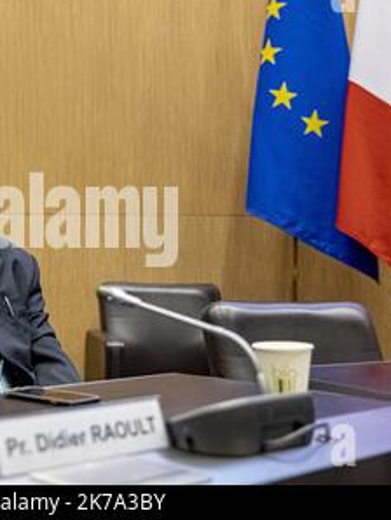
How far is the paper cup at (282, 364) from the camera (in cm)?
134.7
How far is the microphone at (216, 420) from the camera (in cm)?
102.2
